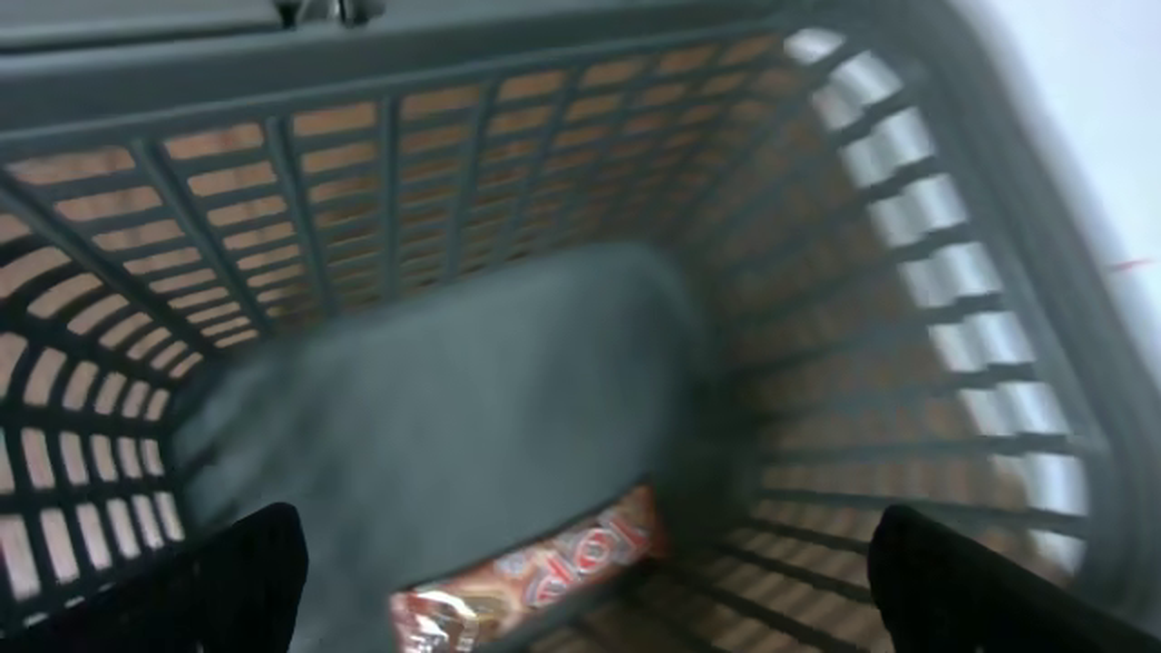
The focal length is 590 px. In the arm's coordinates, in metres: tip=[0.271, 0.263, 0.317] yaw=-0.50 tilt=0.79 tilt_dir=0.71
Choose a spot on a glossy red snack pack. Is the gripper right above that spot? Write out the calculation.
Glossy red snack pack: pixel (458, 614)
Where the gripper would land: (419, 499)
Gap right in the picture ≈ 0.028 m
Gap up in the picture ≈ -0.066 m
Picture right, in the arm's axes = (cos(yaw), sin(yaw)) = (cos(-0.50), sin(-0.50)) = (0.878, -0.479)
Picture up, in the arm's axes = (-sin(yaw), cos(yaw)) = (0.479, 0.878)
Move = gap right × picture right + gap up × picture up = 0.028 × (0.878, -0.479) + (-0.066) × (0.479, 0.878) = (-0.007, -0.071) m
Goal = tip + move = (0.271, 0.263) + (-0.007, -0.071) = (0.264, 0.192) m
Distance to move = √((-0.007)² + (-0.071)²) = 0.071 m
Lined up (within 0.02 m)? 0.071 ≥ 0.02, so no
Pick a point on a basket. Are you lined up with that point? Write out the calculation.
Basket: pixel (267, 178)
Where the gripper would land: (419, 499)
Gap right in the picture ≈ -0.077 m
Gap up in the picture ≈ 0.111 m
Picture right, in the arm's axes = (cos(yaw), sin(yaw)) = (cos(-0.50), sin(-0.50)) = (0.878, -0.479)
Picture up, in the arm's axes = (-sin(yaw), cos(yaw)) = (0.479, 0.878)
Move = gap right × picture right + gap up × picture up = -0.077 × (0.878, -0.479) + 0.111 × (0.479, 0.878) = (-0.014, 0.134) m
Goal = tip + move = (0.271, 0.263) + (-0.014, 0.134) = (0.257, 0.397) m
Distance to move = √((-0.014)² + 0.134²) = 0.135 m
Lined up (within 0.02 m)? 0.135 ≥ 0.02, so no
